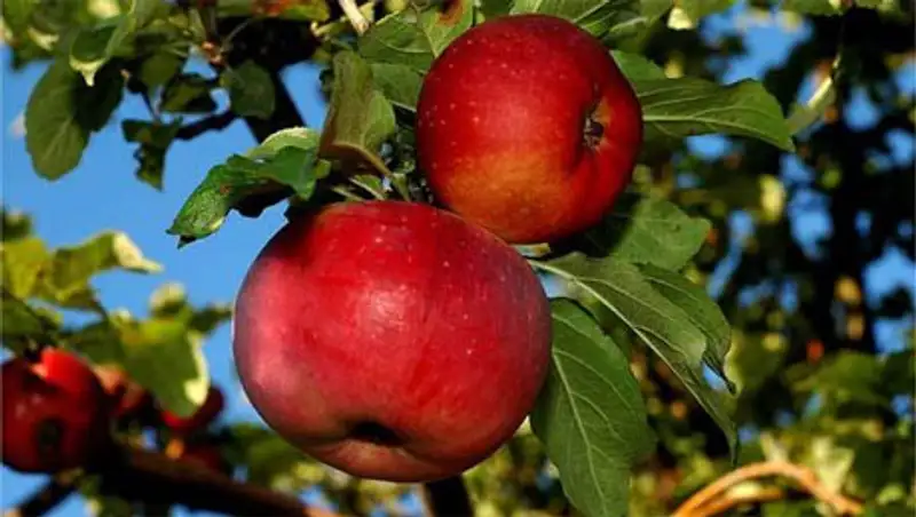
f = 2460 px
Farther one, point (x=285, y=294) or point (x=648, y=230)?

point (x=648, y=230)

depth of the green leaf at (x=647, y=321)
Use cm.

67.1

Now find how far the large red apple at (x=392, y=339) is from the green leaf at (x=647, y=321). Use cm.

8.7

depth of the large red apple at (x=392, y=339)
Use cm.

61.8

What is the depth value of point (x=626, y=411)? Use cm.

70.9

If I'm looking through this camera, how far away is point (x=286, y=340)? Use cm.

62.9

